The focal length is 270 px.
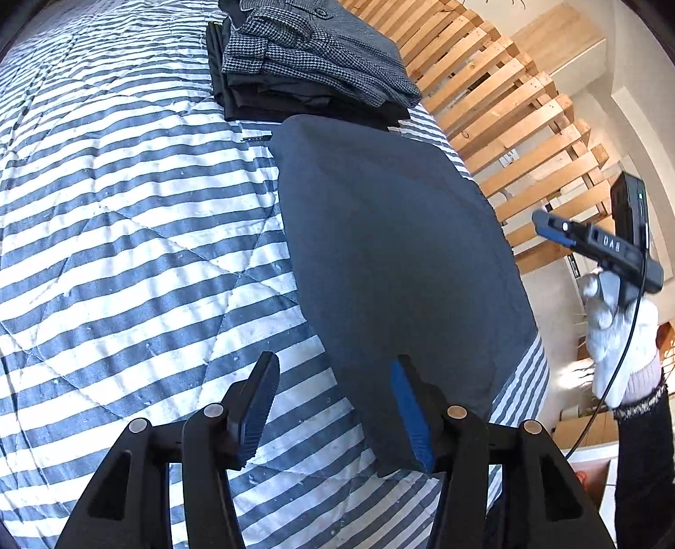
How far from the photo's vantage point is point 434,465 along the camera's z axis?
2.28 inches

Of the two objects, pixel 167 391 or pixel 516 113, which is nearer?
pixel 167 391

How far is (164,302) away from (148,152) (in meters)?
0.151

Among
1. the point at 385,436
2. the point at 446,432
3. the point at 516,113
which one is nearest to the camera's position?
the point at 446,432

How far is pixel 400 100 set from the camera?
31.2 cm

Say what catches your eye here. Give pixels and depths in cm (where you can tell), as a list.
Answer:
- blue-and-white striped quilt (115, 216): 16.0 cm
- folded blue pants (391, 260)

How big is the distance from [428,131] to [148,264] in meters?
0.519

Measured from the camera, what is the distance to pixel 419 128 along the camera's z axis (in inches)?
17.75

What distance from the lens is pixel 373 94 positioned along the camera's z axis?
272 millimetres

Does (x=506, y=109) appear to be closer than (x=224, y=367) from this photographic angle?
No

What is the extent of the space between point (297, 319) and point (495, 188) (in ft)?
1.713

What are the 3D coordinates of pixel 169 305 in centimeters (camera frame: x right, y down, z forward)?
(-11.8, 2.0, 16.4)

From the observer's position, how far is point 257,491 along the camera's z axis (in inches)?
5.45

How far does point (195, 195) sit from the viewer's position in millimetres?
200

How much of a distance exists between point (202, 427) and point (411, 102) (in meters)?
0.430

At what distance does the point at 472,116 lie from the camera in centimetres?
47.9

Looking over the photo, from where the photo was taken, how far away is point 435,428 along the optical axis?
6.6 centimetres

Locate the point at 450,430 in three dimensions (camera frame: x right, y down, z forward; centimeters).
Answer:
(3.3, 4.5, 6.5)
